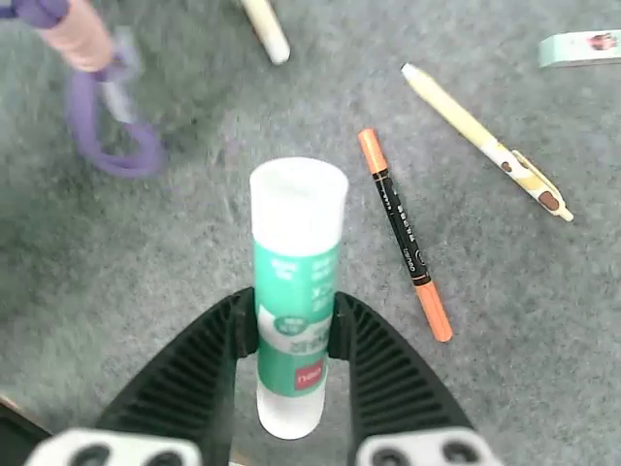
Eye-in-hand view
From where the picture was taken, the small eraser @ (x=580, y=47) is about 25.9 cm away.
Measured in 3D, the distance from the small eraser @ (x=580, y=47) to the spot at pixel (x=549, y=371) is 20.6 cm.
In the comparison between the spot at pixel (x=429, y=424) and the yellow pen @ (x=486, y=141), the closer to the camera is the spot at pixel (x=429, y=424).
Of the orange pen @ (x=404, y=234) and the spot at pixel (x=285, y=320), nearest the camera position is the spot at pixel (x=285, y=320).
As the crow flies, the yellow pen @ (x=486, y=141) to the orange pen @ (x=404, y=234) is 7.5 cm.
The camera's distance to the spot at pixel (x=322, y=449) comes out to 28.1 cm.
